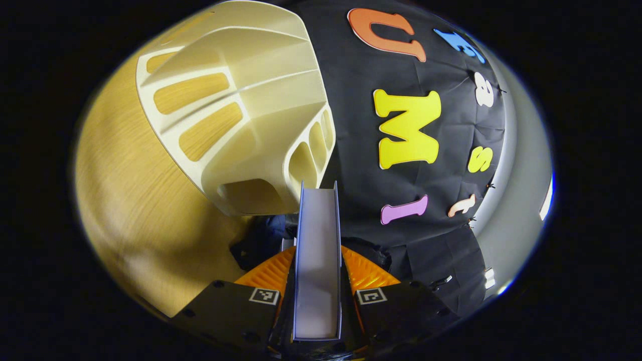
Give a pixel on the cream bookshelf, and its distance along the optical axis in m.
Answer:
(235,115), 0.245 m

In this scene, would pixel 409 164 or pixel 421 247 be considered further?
pixel 421 247

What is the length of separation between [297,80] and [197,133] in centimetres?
20.6

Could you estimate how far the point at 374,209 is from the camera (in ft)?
2.411

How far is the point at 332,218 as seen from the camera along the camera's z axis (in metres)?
0.126

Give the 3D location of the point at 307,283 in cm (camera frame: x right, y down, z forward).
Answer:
(-0.9, 7.9, 8.9)

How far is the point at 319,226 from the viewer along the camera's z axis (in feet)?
0.398

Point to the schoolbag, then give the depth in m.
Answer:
[258,244], 0.231 m

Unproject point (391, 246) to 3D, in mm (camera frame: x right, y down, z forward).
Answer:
(413, 419, 773)

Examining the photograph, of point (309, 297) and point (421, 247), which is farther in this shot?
point (421, 247)

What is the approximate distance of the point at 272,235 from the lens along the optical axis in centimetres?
27.0

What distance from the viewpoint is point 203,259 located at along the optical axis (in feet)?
0.456

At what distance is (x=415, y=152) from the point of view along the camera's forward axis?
55.8cm

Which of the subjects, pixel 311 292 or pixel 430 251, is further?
pixel 430 251

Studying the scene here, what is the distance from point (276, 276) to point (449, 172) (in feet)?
2.975

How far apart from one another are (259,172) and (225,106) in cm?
19.8

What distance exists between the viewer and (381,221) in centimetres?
74.4

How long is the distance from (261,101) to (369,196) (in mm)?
618

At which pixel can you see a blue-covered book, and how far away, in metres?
[316,250], 0.108 metres

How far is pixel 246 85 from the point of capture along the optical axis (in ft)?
0.764
